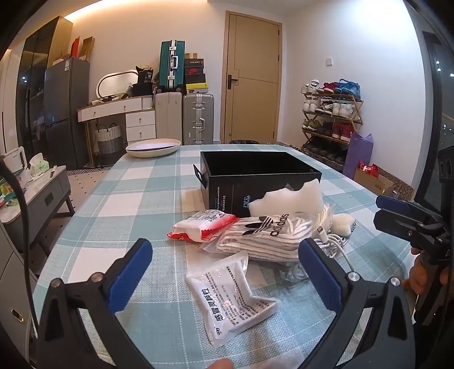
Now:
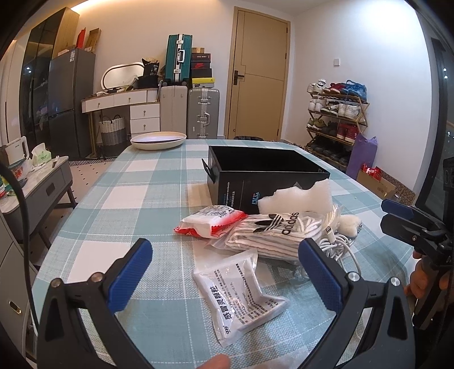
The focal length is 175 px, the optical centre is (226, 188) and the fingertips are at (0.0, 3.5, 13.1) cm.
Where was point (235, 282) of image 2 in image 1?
[226, 284]
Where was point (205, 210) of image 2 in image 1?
[196, 215]
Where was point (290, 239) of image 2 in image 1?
[279, 241]
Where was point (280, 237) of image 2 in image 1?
[269, 239]
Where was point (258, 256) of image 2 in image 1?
[249, 259]
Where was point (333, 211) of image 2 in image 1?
[325, 211]
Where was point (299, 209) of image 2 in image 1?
[289, 210]
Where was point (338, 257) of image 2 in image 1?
[332, 256]
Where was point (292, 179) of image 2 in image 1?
[283, 181]
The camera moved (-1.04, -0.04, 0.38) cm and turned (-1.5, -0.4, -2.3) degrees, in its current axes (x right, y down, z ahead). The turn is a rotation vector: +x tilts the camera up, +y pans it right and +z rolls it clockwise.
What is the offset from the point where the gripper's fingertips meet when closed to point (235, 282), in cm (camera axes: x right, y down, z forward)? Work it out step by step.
Match in image 1: (226, 284)
Lens distortion: too large to triangulate
Depth ≈ 14.3 cm
Right of the camera ≈ 0.8 cm
Down from the camera ≈ 8.5 cm
From the fingertips = (right, down, depth) − fingertips = (0.8, 8.5, 14.3) − (0.0, 3.5, 13.1) = (0.8, 5.0, 1.2) cm
Between the fingers? no
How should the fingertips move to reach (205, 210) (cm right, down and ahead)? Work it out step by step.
Match in image 1: (196, 215)
Lens distortion: small
Corrected for the turn = (196, 215) rotated by (1.5, 0.4, 2.3) degrees = (196, 209)
Shift in x = 196 − 205 = -9 px, too small to triangulate
Depth ≈ 21.2 cm
Right of the camera = (x − centre x) × depth / focal length = (205 − 226) × 21.2 / 175 = -2.5 cm
Down from the camera = (y − centre y) × depth / focal length = (210 − 188) × 21.2 / 175 = 2.7 cm
From the fingertips = (right, down, depth) − fingertips = (-2.5, 2.7, 21.2) − (0.0, 3.5, 13.1) = (-2.5, -0.8, 8.1) cm
Between the fingers? no
